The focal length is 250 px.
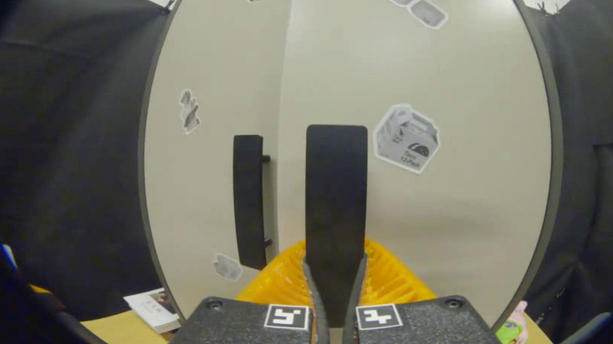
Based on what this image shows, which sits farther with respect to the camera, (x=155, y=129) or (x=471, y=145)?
(x=155, y=129)

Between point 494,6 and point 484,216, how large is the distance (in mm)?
213

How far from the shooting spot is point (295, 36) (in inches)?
5.99

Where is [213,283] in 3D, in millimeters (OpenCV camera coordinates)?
(-134, 182, 292)

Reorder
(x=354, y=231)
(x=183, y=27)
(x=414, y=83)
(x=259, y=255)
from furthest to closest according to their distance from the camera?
(x=183, y=27)
(x=259, y=255)
(x=414, y=83)
(x=354, y=231)

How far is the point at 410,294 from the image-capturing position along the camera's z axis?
0.08 m

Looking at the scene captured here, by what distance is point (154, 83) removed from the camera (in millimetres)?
292

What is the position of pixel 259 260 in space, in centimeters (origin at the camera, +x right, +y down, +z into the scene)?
(-4.8, 9.9, 22.0)

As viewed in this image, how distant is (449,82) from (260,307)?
0.587 feet

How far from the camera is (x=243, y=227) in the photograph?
219mm

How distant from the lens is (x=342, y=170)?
111mm

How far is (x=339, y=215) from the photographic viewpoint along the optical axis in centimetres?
11.3

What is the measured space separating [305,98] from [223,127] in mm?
137

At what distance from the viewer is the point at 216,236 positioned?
274 millimetres

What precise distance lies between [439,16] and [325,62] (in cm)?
10.5

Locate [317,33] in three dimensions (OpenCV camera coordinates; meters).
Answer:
(0.005, -0.114, 0.149)

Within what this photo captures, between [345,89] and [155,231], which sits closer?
[345,89]

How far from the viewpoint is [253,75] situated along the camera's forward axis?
0.24 m

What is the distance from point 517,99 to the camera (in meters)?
0.12

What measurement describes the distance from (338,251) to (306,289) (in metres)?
0.03

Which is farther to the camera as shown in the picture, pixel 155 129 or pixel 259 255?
pixel 155 129

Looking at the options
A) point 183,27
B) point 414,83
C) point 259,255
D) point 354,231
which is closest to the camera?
point 354,231

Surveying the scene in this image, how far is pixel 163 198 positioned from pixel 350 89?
29.6 cm
